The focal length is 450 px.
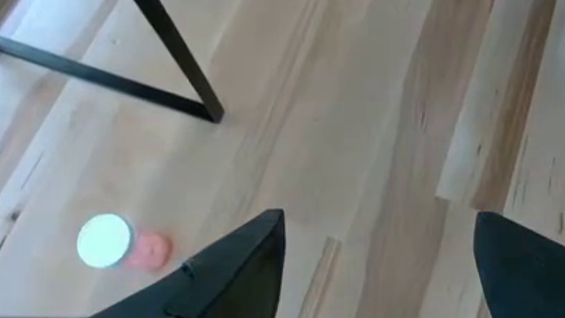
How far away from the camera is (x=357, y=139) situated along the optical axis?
0.983 feet

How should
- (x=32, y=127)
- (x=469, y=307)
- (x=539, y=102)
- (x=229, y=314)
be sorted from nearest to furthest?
(x=229, y=314) < (x=469, y=307) < (x=539, y=102) < (x=32, y=127)

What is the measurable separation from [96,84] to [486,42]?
0.921ft

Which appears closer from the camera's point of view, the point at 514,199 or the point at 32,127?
the point at 514,199

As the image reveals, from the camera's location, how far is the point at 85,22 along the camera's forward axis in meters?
0.355

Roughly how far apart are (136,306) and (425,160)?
25.2 cm

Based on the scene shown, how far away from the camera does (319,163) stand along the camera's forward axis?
29.9 centimetres

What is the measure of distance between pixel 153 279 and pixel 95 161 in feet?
0.295

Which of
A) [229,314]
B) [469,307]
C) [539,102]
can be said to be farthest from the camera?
[539,102]

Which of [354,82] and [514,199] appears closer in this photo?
[514,199]

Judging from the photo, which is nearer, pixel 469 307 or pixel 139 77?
pixel 469 307

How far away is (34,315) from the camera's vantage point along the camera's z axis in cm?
29.6

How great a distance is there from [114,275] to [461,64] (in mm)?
269

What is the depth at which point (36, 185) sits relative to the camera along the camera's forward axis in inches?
12.63

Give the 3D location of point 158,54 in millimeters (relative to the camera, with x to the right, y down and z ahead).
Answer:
(-87, -75, 339)

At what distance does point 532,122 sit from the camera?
28.5 cm

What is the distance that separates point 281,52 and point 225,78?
0.144ft

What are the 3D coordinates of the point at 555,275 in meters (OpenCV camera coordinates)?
(0.045, 0.019, 0.068)

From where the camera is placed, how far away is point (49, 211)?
314 millimetres

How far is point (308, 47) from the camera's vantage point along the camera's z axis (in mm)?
325

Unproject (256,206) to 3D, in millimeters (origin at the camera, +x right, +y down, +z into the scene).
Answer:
(-16, 30, 296)

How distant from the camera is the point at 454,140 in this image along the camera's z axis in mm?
290

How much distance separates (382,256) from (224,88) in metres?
0.158
